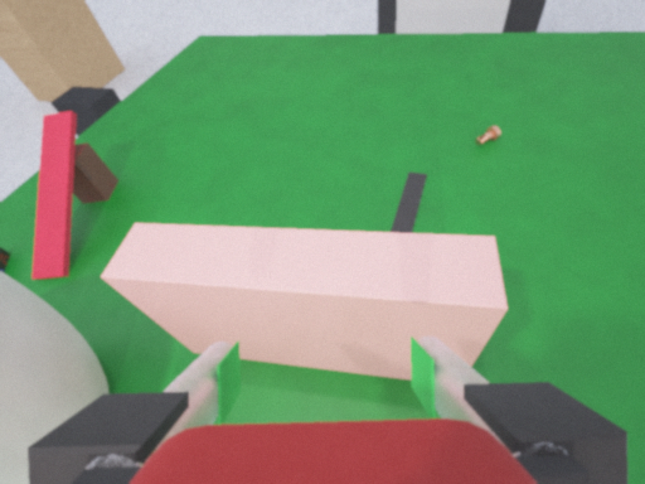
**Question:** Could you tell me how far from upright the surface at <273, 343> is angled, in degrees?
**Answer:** 0 degrees

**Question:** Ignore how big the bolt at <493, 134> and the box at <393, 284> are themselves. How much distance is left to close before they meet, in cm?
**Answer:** 27 centimeters

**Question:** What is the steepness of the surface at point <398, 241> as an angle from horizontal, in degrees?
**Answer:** 0 degrees

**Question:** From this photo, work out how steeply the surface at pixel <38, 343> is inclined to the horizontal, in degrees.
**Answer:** 88 degrees

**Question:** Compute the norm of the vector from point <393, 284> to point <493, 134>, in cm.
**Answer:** 37 centimeters

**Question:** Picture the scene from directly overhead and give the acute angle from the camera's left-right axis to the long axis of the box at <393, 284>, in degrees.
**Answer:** 9 degrees

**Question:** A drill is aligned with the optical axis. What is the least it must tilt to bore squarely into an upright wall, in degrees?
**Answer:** 51 degrees

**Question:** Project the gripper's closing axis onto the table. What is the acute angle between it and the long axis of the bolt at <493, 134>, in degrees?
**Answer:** 30 degrees

